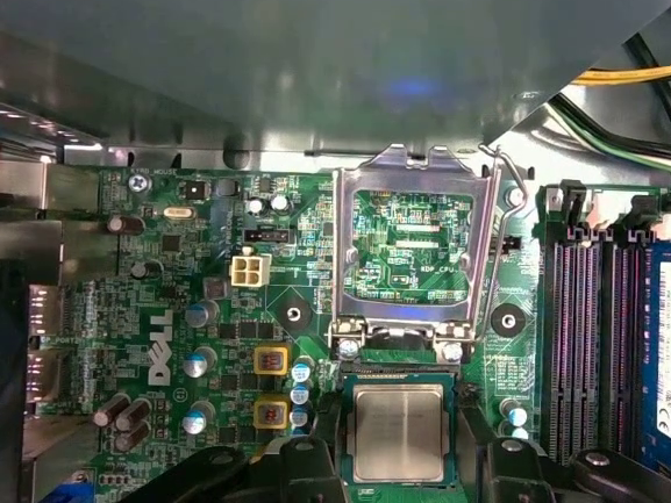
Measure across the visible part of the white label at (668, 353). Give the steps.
Real span: about 5.3 cm
Opposite edges: (667, 434), (670, 263)
Span in pixels = sqrt((670 - 667)^2 + (434 - 263)^2) = 171 px
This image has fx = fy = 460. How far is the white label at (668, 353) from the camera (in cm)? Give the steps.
Depth = focal length * real span / span in pixels = 460 * 5.3 / 171 = 14.3 cm
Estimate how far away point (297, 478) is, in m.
0.094
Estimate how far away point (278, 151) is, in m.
0.167
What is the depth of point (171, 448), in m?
0.160
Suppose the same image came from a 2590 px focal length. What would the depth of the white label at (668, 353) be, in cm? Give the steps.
Depth = focal length * real span / span in pixels = 2590 * 5.3 / 171 = 80.3 cm
